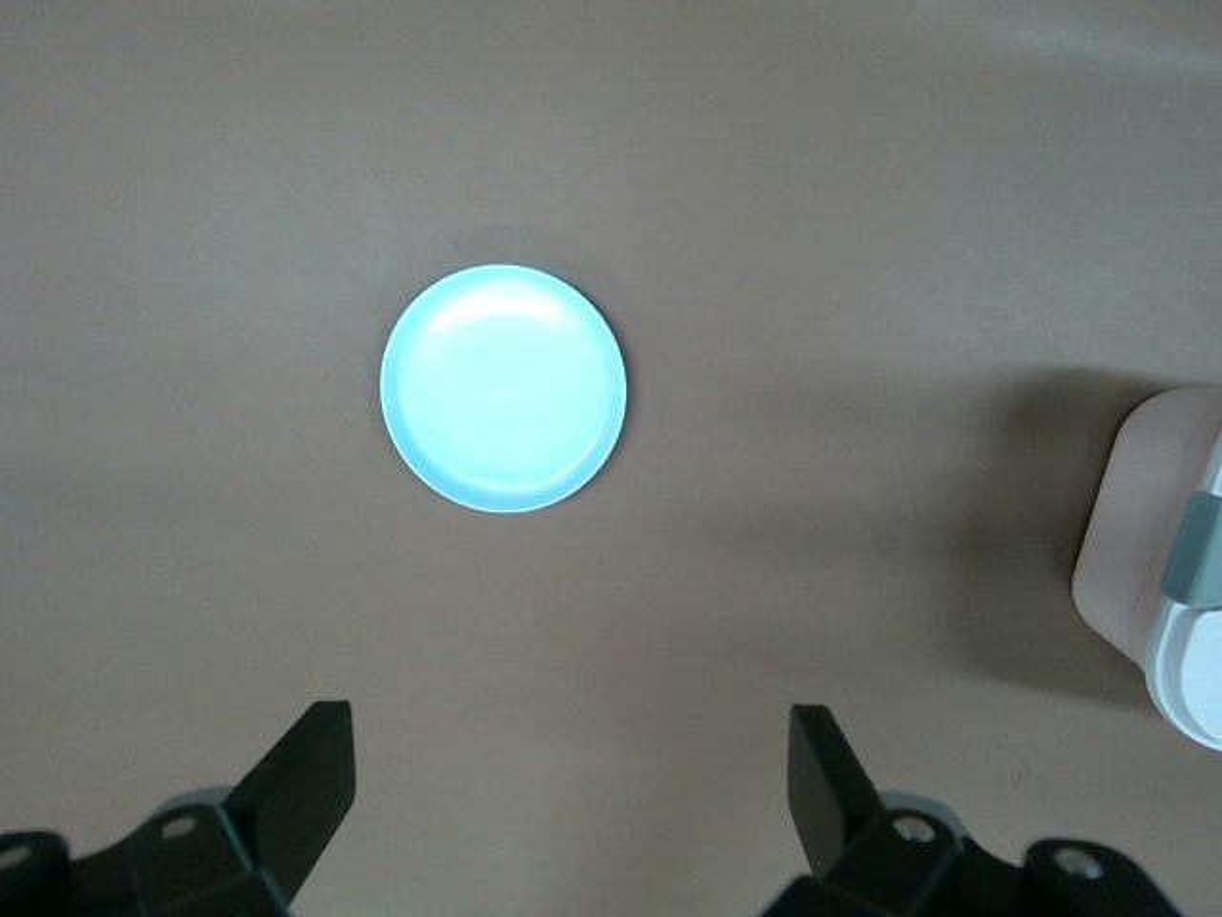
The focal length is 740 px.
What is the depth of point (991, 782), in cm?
61.5
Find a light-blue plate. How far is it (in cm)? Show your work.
Location: (503, 363)
Edges: (380, 388), (625, 388)
Span in pixels = 625 - 380 = 245 px
Actual span: about 18.6 cm
Distance = focal length * actual span / span in pixels = 740 * 18.6 / 245 = 56.2 cm
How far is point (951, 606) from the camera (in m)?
0.589
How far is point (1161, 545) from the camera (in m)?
0.462
